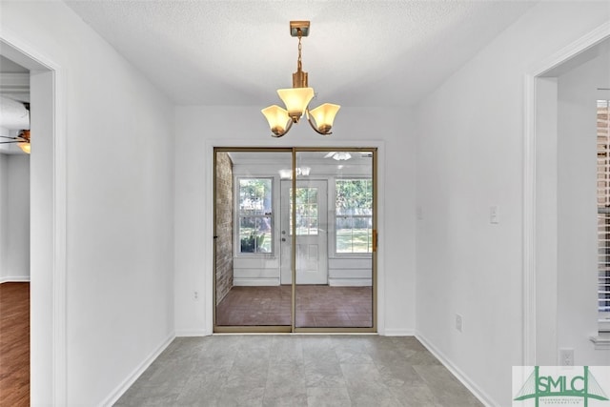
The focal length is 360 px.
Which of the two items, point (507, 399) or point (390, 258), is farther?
point (390, 258)

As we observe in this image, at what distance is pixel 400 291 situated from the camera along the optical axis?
4258mm

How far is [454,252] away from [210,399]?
235 centimetres

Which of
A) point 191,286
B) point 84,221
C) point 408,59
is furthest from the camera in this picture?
point 191,286

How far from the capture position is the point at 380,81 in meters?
3.41

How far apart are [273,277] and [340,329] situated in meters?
1.01

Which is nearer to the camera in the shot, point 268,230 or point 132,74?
point 132,74

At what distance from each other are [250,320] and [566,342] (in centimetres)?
309

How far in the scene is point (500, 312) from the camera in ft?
8.23

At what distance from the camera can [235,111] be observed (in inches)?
166

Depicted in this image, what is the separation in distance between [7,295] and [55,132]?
5822 mm

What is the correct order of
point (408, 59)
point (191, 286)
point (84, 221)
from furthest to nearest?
point (191, 286)
point (408, 59)
point (84, 221)

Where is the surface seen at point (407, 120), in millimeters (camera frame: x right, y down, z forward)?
(1215, -983, 4277)

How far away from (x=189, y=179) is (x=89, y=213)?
6.08 ft

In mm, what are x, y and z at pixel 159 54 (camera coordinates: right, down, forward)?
(-1143, -1169, 2836)

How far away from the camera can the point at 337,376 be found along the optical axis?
309 cm

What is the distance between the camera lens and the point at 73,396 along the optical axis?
2213 millimetres

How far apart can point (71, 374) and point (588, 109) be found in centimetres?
383

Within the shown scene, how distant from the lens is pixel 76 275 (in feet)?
7.29

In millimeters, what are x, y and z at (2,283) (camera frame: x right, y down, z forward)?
(-5968, 1579, 7113)

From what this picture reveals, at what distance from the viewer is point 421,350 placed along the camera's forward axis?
3736mm

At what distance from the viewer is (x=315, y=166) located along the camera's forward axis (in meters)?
4.36
